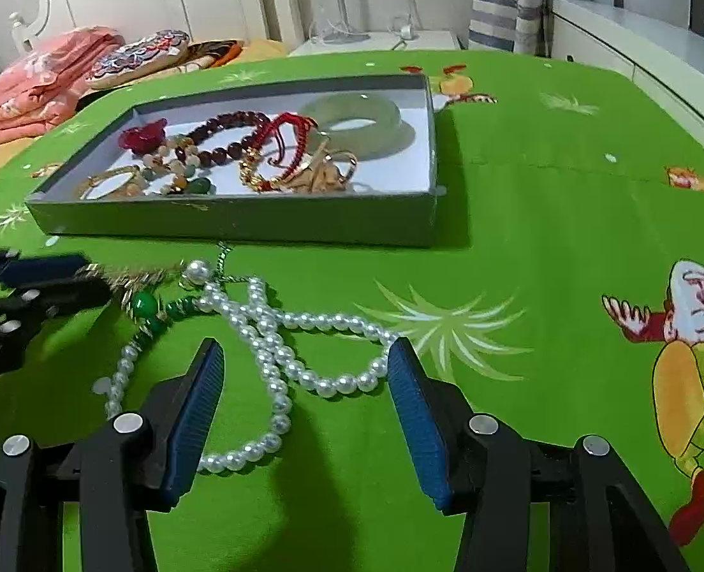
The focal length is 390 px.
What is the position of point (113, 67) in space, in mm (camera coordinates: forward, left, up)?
(887, 706, 651)

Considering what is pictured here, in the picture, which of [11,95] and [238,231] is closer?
[238,231]

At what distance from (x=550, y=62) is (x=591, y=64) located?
0.190m

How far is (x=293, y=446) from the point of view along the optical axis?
13.0cm

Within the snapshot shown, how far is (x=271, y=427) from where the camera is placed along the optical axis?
13.2 centimetres

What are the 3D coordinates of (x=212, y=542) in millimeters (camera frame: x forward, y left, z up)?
(106, 43, -88)

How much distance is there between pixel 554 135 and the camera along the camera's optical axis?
10.14 inches

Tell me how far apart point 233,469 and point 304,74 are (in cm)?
41.5

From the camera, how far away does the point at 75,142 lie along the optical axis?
1.232 feet

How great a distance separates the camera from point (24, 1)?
1.053 metres

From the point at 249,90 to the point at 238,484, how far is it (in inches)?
12.15

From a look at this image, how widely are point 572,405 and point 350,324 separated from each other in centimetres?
9.6

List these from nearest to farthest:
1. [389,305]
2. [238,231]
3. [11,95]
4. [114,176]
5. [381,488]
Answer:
1. [381,488]
2. [389,305]
3. [238,231]
4. [114,176]
5. [11,95]

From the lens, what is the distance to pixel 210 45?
109.5 centimetres

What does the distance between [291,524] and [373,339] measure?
78 mm

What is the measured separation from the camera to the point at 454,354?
0.149 m

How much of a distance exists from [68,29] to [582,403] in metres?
2.106

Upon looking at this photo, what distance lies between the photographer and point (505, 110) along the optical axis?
0.291m

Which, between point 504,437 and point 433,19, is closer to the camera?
point 504,437

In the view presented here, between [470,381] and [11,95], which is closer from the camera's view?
[470,381]

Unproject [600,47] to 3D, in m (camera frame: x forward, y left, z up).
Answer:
(0.432, -0.398, 0.347)

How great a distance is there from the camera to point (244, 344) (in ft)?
0.531

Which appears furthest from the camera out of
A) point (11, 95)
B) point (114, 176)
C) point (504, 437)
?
point (11, 95)
